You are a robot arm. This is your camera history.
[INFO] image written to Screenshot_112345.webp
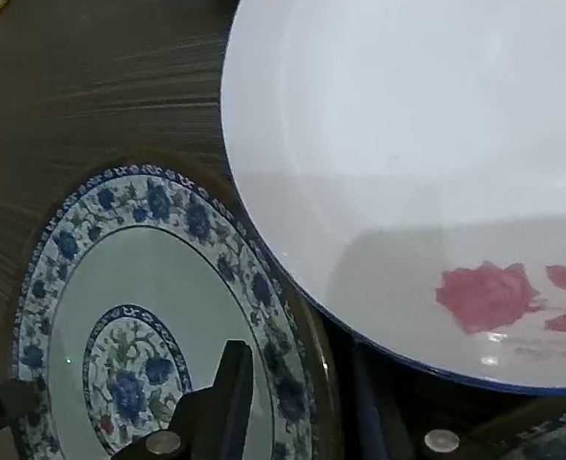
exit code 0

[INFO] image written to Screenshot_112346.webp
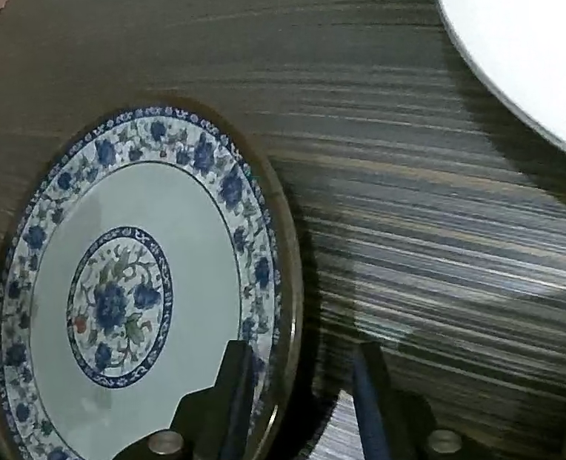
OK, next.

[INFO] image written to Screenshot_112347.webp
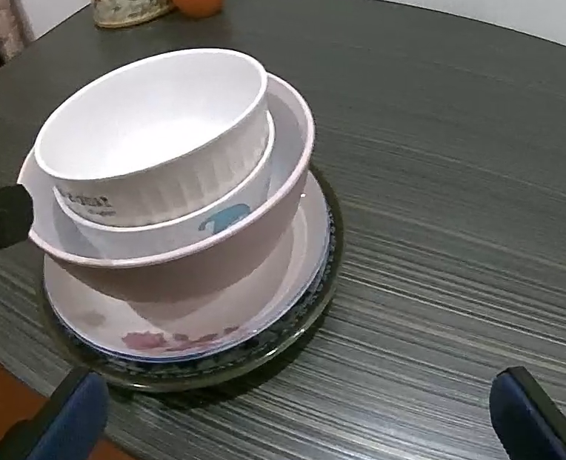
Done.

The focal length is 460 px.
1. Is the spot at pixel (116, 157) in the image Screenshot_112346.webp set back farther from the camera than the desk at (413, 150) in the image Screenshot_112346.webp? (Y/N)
Y
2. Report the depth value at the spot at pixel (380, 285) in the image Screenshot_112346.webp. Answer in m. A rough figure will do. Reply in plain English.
The spot at pixel (380, 285) in the image Screenshot_112346.webp is at a depth of 0.14 m.
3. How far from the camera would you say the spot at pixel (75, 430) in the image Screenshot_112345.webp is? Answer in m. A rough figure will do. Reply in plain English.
The image puts the spot at pixel (75, 430) in the image Screenshot_112345.webp at a depth of 0.18 m.
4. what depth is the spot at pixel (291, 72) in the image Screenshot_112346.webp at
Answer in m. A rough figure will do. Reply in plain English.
The spot at pixel (291, 72) in the image Screenshot_112346.webp lies at roughly 0.18 m from the camera.
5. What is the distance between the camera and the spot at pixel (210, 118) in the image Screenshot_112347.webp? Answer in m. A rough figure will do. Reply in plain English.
The spot at pixel (210, 118) in the image Screenshot_112347.webp has a depth from the camera of 0.23 m.
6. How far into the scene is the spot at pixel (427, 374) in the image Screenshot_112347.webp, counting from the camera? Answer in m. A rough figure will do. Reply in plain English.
From the lens, the spot at pixel (427, 374) in the image Screenshot_112347.webp is about 0.22 m away.
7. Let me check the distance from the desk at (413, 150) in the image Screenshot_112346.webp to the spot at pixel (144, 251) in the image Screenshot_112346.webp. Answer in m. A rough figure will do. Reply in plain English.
distance from the desk at (413, 150) in the image Screenshot_112346.webp to the spot at pixel (144, 251) in the image Screenshot_112346.webp is roughly 0.11 m
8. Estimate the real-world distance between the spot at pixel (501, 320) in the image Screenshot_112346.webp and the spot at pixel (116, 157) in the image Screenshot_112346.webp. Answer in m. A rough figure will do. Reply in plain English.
The straight-line distance between the spot at pixel (501, 320) in the image Screenshot_112346.webp and the spot at pixel (116, 157) in the image Screenshot_112346.webp is 0.17 m.
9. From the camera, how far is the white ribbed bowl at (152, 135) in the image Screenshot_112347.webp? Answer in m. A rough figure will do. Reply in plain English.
The camera sees the white ribbed bowl at (152, 135) in the image Screenshot_112347.webp at a depth of 0.23 m.
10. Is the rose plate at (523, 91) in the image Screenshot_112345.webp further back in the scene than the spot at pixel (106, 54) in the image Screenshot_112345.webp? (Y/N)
N
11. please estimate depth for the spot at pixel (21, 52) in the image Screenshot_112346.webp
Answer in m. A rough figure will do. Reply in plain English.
The spot at pixel (21, 52) in the image Screenshot_112346.webp appears at a camera distance of 0.35 m.
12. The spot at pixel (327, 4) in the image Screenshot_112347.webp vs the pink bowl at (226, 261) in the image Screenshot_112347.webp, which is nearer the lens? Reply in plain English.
In the depth comparison of the spot at pixel (327, 4) in the image Screenshot_112347.webp and the pink bowl at (226, 261) in the image Screenshot_112347.webp, the closer one is the pink bowl at (226, 261) in the image Screenshot_112347.webp.
